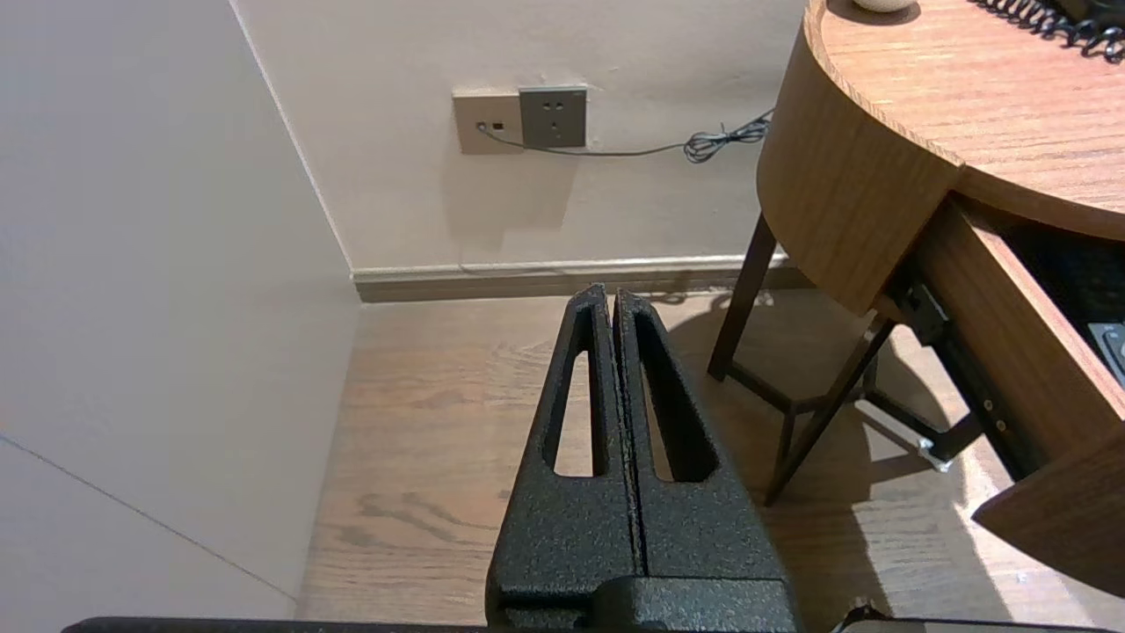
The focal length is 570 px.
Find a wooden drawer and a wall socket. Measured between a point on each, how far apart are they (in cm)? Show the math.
Wooden drawer: at (1060, 389), depth ≈ 32.2 cm
Wall socket: at (537, 117), depth ≈ 75.9 cm
Difference in the image plane ≈ 45.1 cm
Depth difference = 75.9 - 32.2 = 43.7 cm
Total distance = √(difference in the image plane² + depth difference²) = √(45.1² + 43.7²) = 62.8 cm
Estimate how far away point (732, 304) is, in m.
0.792
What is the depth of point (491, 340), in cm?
99.2
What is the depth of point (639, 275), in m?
1.019
